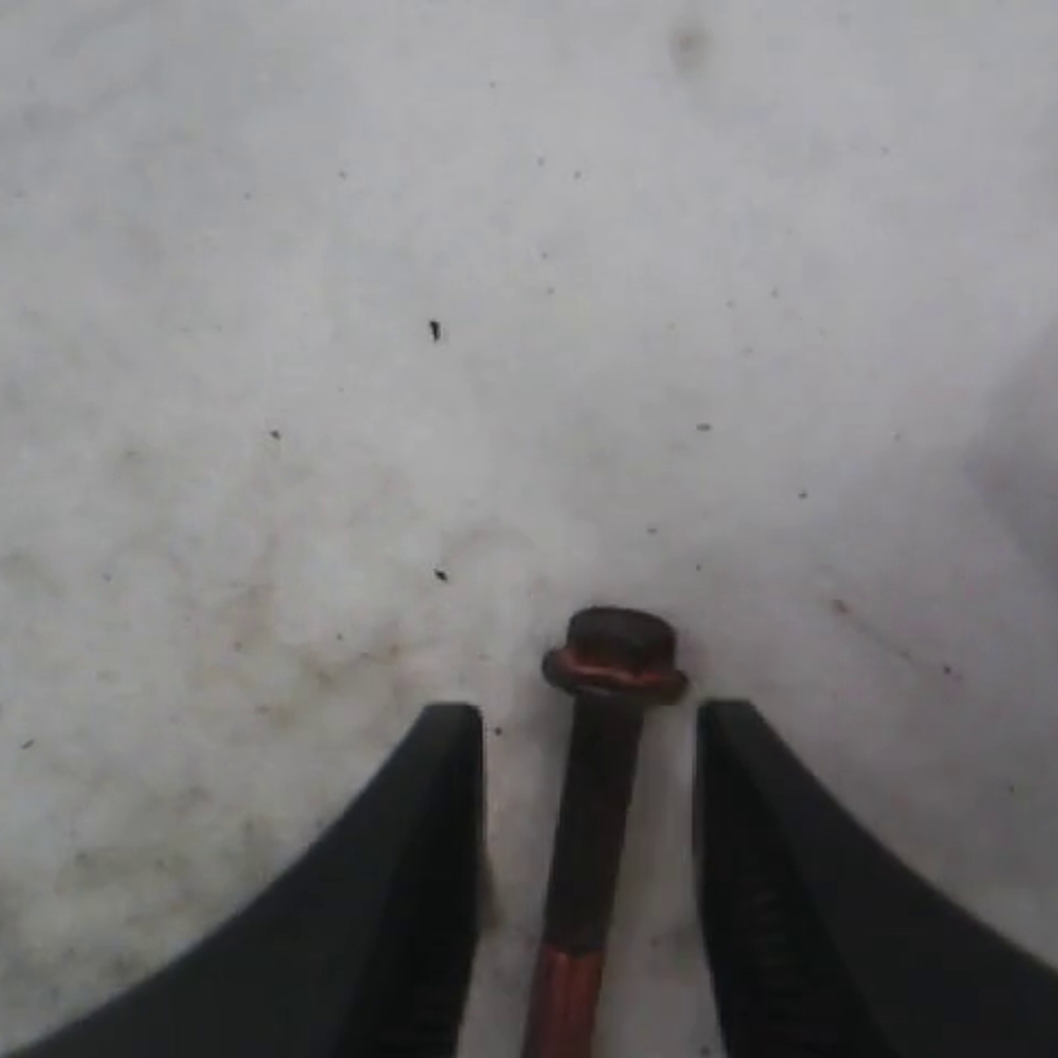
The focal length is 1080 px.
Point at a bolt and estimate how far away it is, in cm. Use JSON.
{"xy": [613, 666], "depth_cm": 15.0}
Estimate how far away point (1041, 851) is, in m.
0.165
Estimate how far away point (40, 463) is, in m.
0.159
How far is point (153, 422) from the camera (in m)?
0.159
